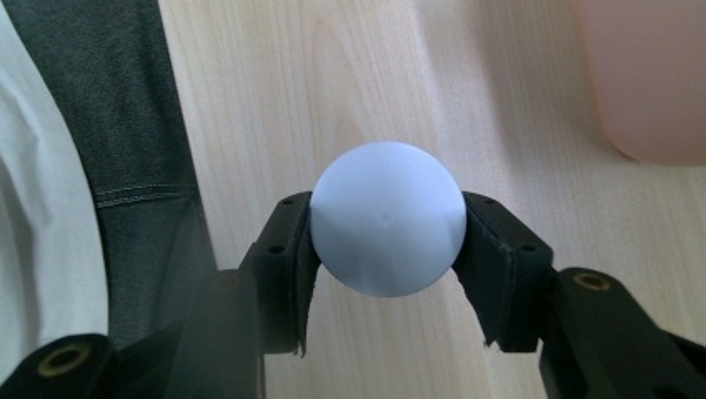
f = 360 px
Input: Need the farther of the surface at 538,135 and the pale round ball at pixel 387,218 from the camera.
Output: The surface at 538,135 sits farther back.
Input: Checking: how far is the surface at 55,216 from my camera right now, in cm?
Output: 23.2 cm, roughly.
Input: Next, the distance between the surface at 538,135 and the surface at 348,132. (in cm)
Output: ~7.9 cm
